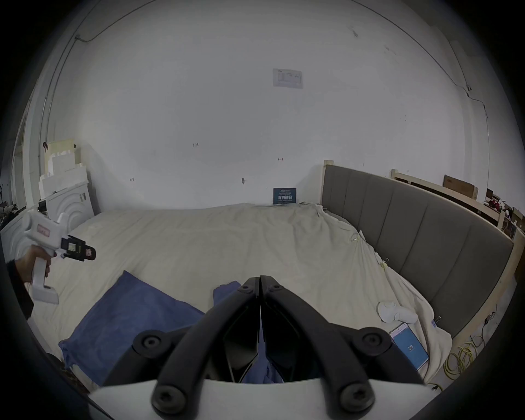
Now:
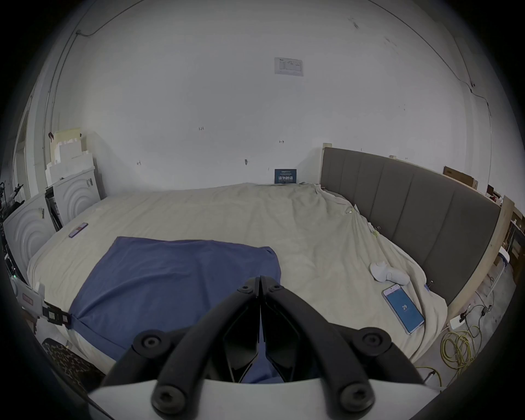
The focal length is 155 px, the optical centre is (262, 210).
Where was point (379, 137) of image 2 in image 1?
[381, 151]
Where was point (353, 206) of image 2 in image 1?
[358, 232]
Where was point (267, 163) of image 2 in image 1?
[265, 182]
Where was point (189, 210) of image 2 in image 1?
[181, 237]
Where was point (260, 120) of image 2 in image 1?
[258, 136]
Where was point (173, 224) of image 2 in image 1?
[165, 254]
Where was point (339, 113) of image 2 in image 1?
[340, 127]
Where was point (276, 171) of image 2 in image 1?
[275, 190]
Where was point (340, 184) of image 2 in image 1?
[344, 206]
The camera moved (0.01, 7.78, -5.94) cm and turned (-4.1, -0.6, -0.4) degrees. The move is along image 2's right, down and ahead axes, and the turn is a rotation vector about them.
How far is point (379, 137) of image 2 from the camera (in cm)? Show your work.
Match in image 1: (381, 151)
Lens distortion: too large to triangulate
Depth ≈ 109.9 cm
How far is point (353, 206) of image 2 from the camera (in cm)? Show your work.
Match in image 1: (358, 232)
Lens distortion: too large to triangulate
Depth ≈ 69.9 cm
